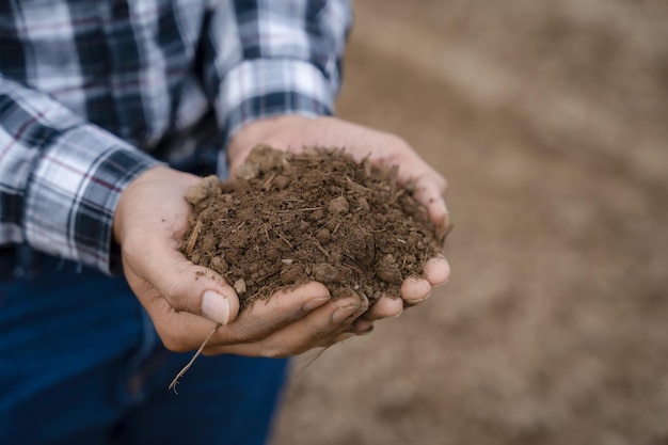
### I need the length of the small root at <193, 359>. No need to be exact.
approx. 5 cm

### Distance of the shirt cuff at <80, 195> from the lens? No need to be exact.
approx. 57 cm

